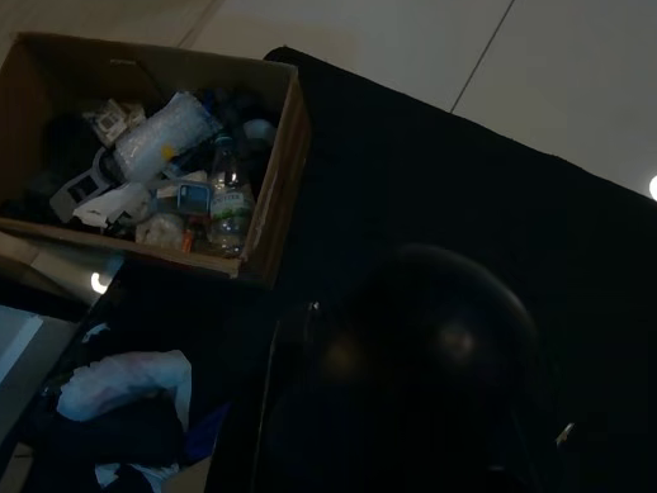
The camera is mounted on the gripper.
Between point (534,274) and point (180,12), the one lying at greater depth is point (180,12).
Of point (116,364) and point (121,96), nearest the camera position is point (116,364).
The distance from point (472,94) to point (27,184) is 648 millimetres.
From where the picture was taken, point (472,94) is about 731 millimetres away.
